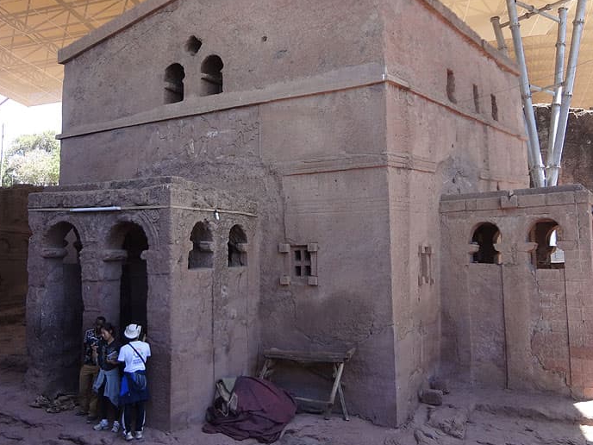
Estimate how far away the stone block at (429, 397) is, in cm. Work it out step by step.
Opposite edges: (419, 397), (443, 397)
Real size ≈ 37.0 cm
Size in pixels = 443 - 419 = 24 px
Focal length ≈ 530 px
Depth = focal length × real size / size in pixels = 530 × 37.0 / 24 = 817.1 cm
